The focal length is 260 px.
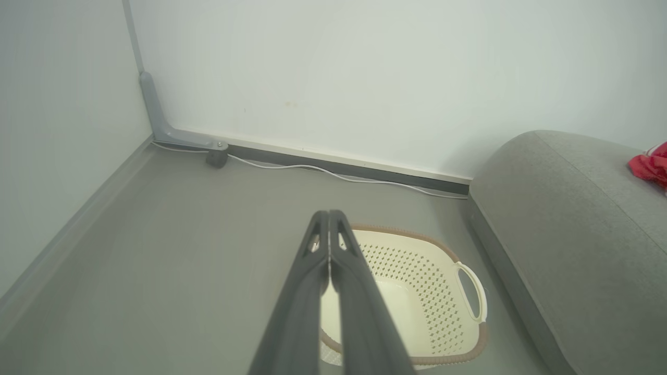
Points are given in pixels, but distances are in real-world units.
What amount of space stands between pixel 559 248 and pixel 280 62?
0.745 meters

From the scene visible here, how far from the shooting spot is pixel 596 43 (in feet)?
1.977

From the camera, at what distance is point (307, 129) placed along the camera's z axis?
0.787 meters

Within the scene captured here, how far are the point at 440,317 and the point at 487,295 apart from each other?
218 mm

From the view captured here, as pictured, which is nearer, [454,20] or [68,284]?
[68,284]

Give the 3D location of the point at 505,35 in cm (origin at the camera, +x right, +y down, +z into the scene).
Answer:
(41.3, -40.1, 60.5)

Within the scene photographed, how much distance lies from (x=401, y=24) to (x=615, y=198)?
1.829 ft

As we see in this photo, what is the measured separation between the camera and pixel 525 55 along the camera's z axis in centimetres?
63.3

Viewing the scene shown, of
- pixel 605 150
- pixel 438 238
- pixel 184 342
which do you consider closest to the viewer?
pixel 184 342

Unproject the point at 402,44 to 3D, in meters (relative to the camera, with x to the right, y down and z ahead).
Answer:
(0.163, -0.382, 0.622)

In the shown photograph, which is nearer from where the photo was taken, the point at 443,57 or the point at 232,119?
the point at 443,57

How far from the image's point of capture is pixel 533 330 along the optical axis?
519 mm

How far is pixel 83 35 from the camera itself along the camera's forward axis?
1.438 feet

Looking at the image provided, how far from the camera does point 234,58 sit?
64.2 centimetres

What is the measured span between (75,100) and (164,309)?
43.4 cm

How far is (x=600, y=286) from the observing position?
39.6 cm

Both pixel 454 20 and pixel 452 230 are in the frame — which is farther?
pixel 452 230

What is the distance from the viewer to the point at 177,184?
71.1 centimetres

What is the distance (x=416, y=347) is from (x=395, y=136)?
57.9 centimetres

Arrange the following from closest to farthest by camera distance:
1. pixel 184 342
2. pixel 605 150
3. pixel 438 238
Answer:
pixel 184 342
pixel 605 150
pixel 438 238

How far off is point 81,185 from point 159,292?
27.7cm

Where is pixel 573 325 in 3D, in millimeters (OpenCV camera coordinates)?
(412, 221, 422)

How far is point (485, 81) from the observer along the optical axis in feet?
2.240
